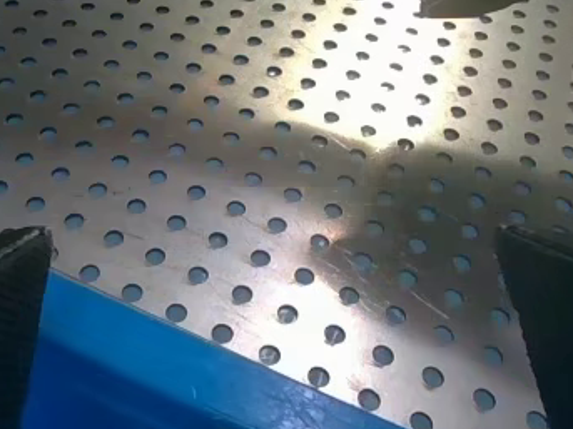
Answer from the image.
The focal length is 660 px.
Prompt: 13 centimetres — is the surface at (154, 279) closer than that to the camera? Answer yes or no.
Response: no

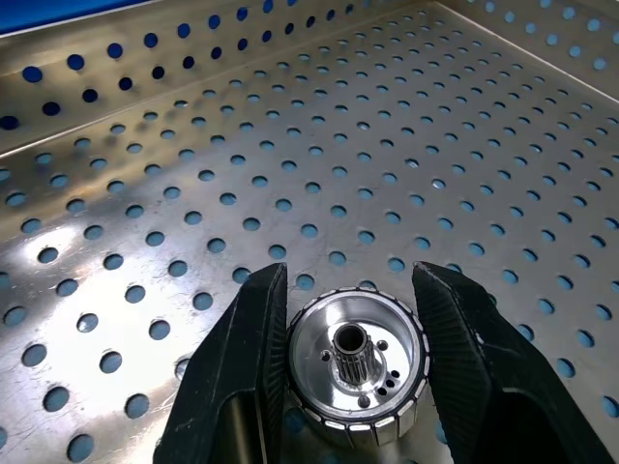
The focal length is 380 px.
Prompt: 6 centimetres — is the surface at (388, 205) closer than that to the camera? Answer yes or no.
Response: no

